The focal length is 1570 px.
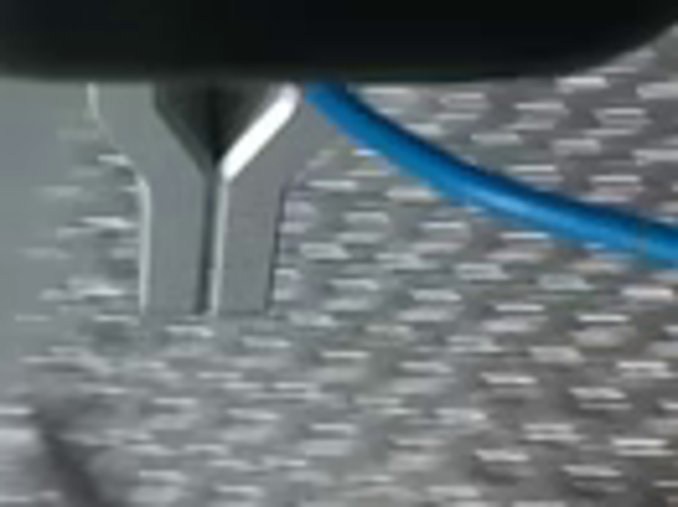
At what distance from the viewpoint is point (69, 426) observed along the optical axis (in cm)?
40.1

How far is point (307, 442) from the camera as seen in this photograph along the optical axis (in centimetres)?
39.5

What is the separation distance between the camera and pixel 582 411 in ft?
1.29

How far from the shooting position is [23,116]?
1.462 ft

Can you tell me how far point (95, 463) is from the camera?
0.40 m

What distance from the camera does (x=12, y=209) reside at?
0.43 metres

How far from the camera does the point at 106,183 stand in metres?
0.43

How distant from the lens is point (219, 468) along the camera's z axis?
393mm

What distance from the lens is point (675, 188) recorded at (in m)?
0.42
